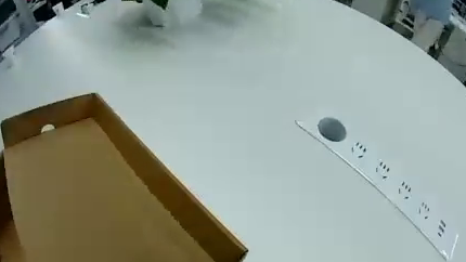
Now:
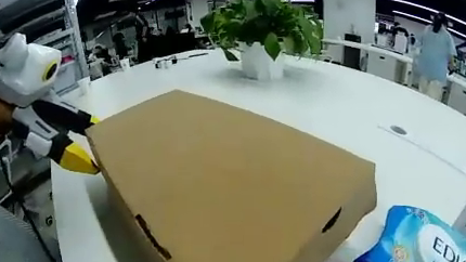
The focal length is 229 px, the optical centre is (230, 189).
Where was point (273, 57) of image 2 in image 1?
[162, 5]
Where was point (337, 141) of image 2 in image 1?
[197, 172]
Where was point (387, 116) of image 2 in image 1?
[332, 91]
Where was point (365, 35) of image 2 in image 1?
out of view
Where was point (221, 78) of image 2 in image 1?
[125, 28]
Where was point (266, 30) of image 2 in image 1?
out of view
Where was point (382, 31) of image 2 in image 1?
out of view
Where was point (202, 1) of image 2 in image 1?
out of view
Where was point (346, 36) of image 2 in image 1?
out of view
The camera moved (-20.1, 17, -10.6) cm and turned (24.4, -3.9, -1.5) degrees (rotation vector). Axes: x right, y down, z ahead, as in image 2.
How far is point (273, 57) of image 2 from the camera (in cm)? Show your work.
Match in image 1: (162, 5)
Lens distortion: too large to triangulate
Depth by eye ≈ 52.5 cm
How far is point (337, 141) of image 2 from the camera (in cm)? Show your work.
Match in image 1: (197, 172)
Lens distortion: too large to triangulate
Depth by eye ≈ 35.0 cm
